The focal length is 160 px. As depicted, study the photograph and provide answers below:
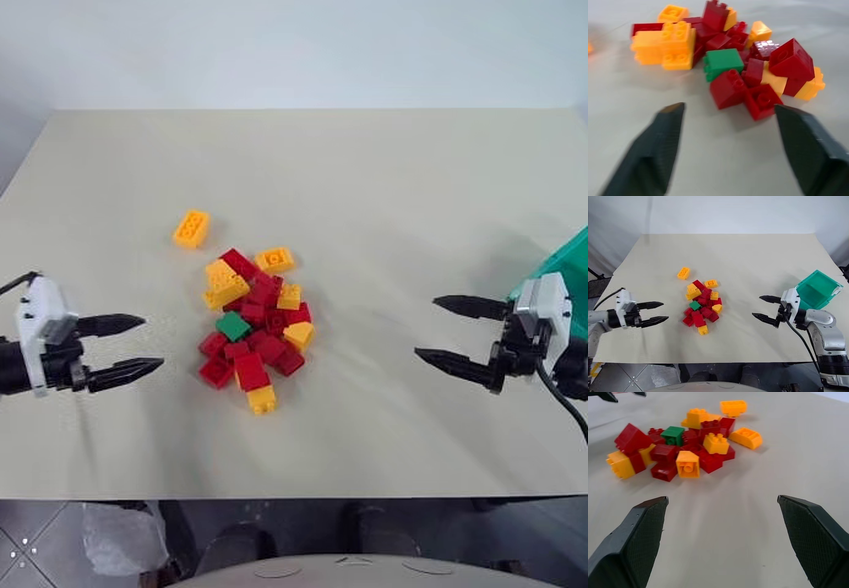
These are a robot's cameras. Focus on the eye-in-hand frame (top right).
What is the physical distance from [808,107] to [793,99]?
1.9cm

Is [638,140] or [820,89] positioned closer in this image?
[638,140]

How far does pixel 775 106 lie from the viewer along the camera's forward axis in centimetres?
10.4

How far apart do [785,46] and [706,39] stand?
0.099 meters

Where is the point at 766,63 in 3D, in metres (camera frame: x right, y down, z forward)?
(0.055, -0.040, 0.182)

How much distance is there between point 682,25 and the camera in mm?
184

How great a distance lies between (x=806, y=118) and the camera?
7.3 centimetres

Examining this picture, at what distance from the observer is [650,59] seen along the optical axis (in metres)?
0.198

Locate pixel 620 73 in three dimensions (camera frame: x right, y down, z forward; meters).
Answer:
(-0.121, -0.031, 0.196)

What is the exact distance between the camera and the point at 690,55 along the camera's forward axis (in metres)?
0.190

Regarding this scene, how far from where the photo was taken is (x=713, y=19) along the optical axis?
213 mm

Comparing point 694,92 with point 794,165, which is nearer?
point 794,165

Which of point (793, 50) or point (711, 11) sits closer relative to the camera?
point (793, 50)

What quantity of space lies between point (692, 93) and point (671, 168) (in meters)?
0.121

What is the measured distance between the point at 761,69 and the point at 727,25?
0.090 meters

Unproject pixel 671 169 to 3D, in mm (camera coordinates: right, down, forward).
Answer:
(-22, 32, 73)

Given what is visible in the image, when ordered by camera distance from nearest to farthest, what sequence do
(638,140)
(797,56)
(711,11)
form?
(638,140) → (797,56) → (711,11)

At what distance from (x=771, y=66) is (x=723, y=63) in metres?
0.051

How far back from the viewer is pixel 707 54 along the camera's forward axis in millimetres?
183

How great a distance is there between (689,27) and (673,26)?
1.9 centimetres

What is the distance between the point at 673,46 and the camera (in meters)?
0.180

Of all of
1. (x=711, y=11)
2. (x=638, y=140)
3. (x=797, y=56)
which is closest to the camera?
(x=638, y=140)

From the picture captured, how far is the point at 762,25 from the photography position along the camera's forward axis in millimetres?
230
